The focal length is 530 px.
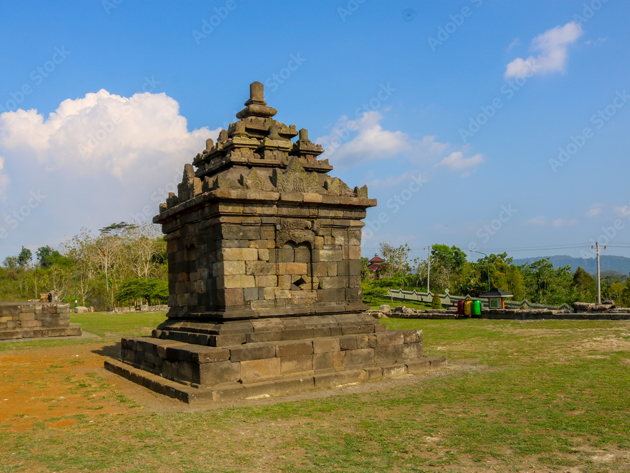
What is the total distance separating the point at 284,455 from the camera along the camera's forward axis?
15.4ft

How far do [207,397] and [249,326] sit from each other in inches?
60.3

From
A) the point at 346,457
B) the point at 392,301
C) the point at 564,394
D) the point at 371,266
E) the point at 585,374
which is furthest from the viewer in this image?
the point at 371,266

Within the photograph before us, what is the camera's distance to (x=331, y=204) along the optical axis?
937 cm

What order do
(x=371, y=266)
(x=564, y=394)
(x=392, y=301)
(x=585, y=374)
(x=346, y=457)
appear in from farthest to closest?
1. (x=371, y=266)
2. (x=392, y=301)
3. (x=585, y=374)
4. (x=564, y=394)
5. (x=346, y=457)

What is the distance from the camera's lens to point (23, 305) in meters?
16.6

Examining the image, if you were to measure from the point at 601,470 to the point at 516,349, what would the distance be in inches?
301

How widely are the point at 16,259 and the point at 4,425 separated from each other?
211 ft

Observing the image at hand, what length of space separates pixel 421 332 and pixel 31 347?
10525 millimetres

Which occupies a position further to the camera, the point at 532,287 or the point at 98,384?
the point at 532,287

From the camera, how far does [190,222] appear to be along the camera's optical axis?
956cm

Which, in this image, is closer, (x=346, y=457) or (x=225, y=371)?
(x=346, y=457)

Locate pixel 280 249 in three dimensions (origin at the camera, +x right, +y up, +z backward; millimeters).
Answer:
(-574, -215, -8936)

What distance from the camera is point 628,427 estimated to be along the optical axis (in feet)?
17.2

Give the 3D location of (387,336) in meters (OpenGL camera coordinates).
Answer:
(1.22, -1.69, -9.01)

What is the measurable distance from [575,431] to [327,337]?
4174 mm

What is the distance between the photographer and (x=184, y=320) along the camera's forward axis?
31.8 feet

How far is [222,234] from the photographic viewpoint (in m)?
8.37

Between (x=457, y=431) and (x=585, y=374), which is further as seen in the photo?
(x=585, y=374)

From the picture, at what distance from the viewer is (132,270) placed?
5035 cm

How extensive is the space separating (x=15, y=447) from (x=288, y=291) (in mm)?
4687

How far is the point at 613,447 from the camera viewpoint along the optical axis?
4689mm

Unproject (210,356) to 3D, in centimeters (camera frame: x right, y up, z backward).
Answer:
(-142, -163, -723)
